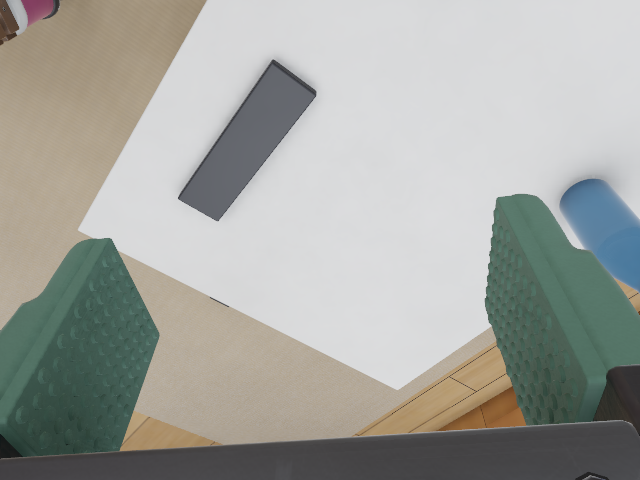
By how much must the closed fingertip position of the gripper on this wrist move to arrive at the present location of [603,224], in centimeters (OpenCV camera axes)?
(29.4, -2.5, 36.9)

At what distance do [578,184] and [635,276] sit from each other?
13.6 cm

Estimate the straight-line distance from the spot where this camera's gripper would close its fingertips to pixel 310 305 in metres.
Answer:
0.570

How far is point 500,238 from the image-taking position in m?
0.115

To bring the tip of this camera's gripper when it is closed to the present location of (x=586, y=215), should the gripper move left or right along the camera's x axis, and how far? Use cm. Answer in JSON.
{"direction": "right", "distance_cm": 29.0}

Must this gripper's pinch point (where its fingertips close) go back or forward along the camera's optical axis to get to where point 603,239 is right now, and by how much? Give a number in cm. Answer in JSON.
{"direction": "forward", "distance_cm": 36.1}

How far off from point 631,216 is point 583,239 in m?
0.049

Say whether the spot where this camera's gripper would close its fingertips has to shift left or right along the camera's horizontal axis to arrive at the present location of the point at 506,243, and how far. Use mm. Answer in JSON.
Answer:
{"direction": "right", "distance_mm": 45}

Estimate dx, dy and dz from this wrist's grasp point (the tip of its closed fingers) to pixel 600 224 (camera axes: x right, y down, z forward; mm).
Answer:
(293, -25, 372)

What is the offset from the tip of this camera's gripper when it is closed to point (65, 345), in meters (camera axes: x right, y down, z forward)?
(-0.049, 0.013, -0.031)

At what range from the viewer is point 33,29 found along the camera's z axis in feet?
2.966

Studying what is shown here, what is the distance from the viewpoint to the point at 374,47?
1.552 feet

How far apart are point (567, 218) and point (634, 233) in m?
0.086

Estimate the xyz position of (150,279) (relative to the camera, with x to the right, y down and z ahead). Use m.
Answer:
(-0.449, 0.105, 1.292)

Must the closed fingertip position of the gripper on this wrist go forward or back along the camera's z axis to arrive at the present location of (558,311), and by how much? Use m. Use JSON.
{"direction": "back", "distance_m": 0.046}

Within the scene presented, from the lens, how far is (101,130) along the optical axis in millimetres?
1028

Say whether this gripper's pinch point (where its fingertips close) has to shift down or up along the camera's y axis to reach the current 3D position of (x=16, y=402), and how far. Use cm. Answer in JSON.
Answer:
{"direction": "down", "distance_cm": 2.0}

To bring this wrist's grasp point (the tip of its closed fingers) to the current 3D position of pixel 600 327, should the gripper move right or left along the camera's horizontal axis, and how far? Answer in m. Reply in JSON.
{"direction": "right", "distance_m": 0.049}

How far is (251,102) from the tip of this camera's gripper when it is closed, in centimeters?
39.9

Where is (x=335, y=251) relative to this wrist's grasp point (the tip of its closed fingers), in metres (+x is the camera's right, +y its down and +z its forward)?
(0.023, 0.006, 0.501)
